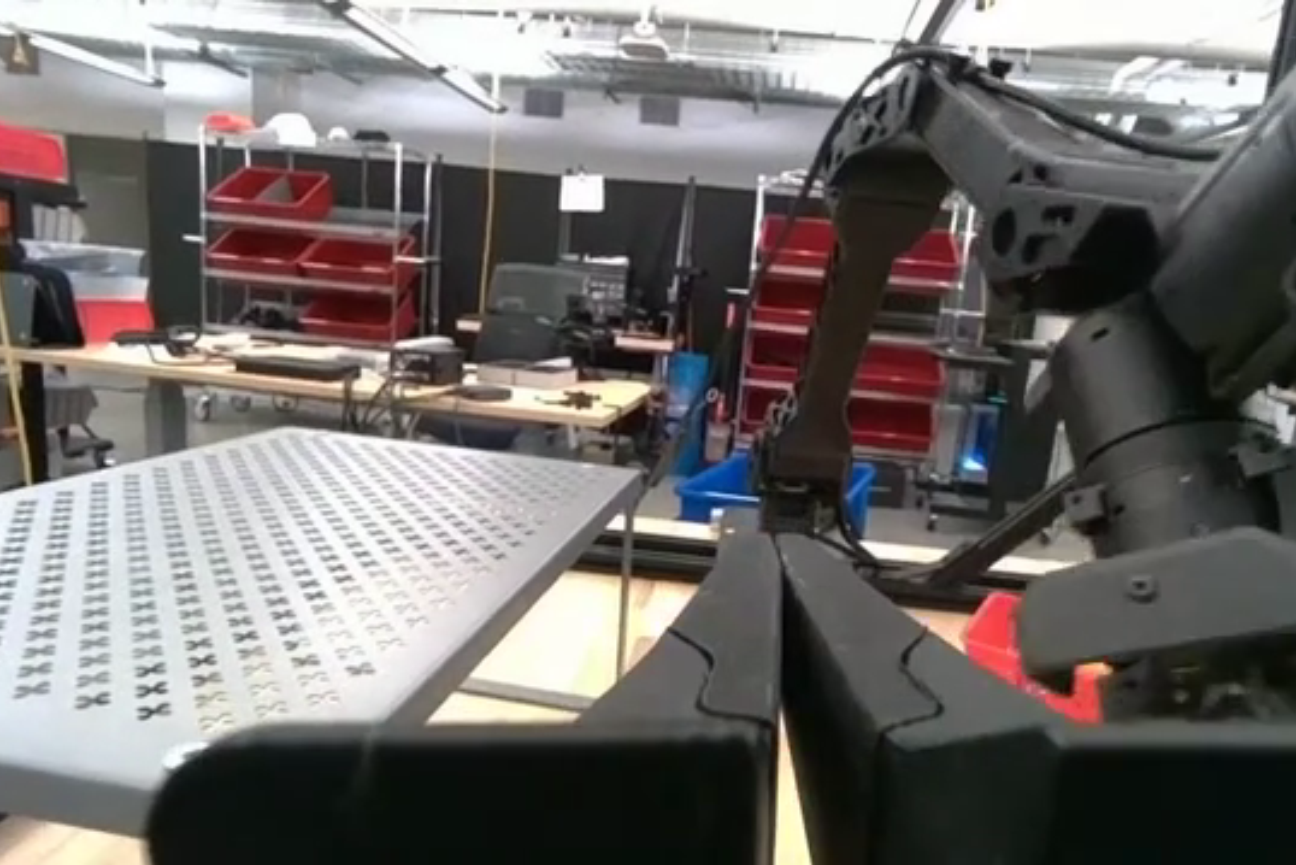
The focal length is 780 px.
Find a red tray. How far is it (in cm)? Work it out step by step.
Pixel: (261, 191)
Edges: (218, 187), (331, 198)
Span in the image = √((331 - 218)² + (198 - 187)²) = 114 px
Actual span ≈ 62.9 cm
Depth = focal length · actual span / span in the image = 780 · 62.9 / 114 = 430.4 cm
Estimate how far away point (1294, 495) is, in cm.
20.6
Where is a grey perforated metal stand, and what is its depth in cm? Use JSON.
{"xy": [290, 574], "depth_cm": 26.7}
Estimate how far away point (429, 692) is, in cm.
21.1
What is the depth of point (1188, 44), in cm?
379.5
